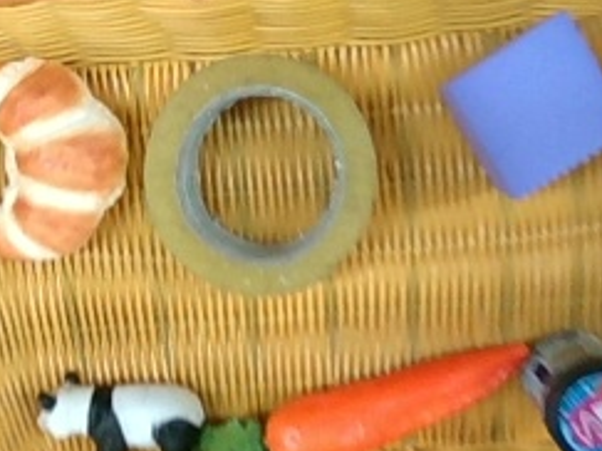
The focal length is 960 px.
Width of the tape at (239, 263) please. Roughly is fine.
about 11 centimeters
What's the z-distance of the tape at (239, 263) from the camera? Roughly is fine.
about 46 centimeters
